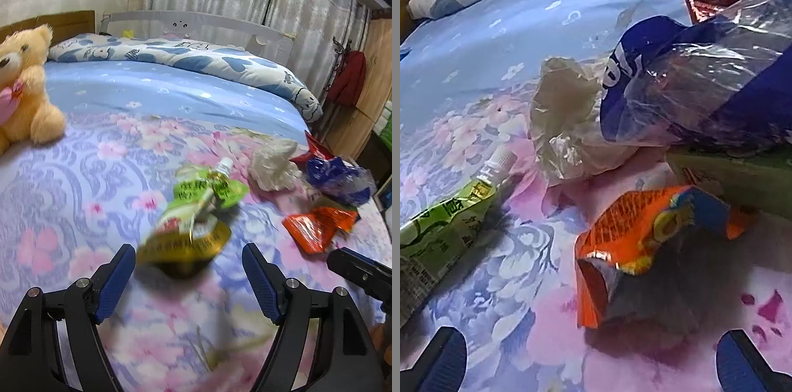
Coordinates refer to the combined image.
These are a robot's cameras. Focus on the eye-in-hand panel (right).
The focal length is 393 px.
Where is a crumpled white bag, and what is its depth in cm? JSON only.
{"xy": [567, 123], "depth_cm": 18.9}
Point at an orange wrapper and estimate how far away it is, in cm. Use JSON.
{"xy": [643, 250], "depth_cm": 10.8}
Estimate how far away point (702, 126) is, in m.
0.118
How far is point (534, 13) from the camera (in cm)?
72.2
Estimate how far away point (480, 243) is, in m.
0.233
